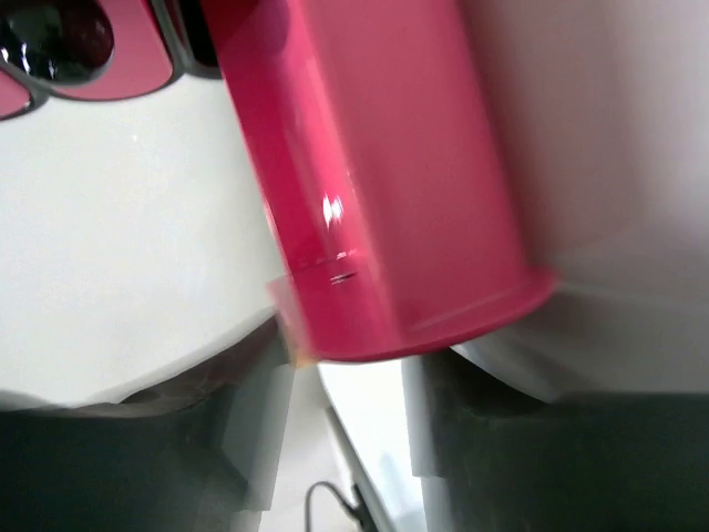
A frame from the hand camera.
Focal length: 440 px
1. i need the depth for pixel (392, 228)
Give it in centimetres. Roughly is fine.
About 7 cm from the camera.
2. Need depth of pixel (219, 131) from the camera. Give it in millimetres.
673 mm, roughly.
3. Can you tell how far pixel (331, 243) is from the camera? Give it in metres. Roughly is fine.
It's 0.22 m away.
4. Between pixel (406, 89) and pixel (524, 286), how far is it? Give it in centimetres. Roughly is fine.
Straight line: 4 cm.
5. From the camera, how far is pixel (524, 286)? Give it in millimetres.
Close to 81 mm.
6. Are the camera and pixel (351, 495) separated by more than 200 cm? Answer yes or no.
No
